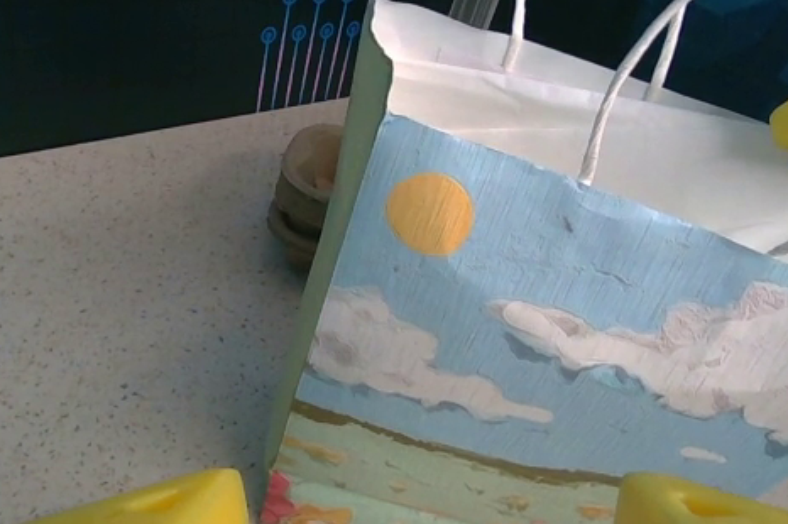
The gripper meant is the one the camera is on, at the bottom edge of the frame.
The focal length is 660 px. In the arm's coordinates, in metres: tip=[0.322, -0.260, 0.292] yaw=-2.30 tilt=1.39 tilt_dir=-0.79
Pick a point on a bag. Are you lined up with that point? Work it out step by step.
Bag: pixel (531, 338)
Going straight down, the gripper lands: below the image
Error right in the image ≈ 0.064 m
Error up in the image ≈ 0.128 m
Image right, in the arm's axes = (cos(yaw), sin(yaw)) = (cos(-2.30), sin(-2.30)) = (-0.666, -0.746)
Image up, in the arm's axes = (-sin(yaw), cos(yaw)) = (0.746, -0.666)
Move = error right · image right + error up · image up = 0.064 · (-0.666, -0.746) + 0.128 · (0.746, -0.666) = (0.053, -0.133) m
Target = tip + move = (0.322, -0.260) + (0.053, -0.133) = (0.375, -0.393) m
Length of the move = √(0.053² + (-0.133)²) = 0.143 m
Lined up (within 0.02 m)? 0.143 ≥ 0.02, so no
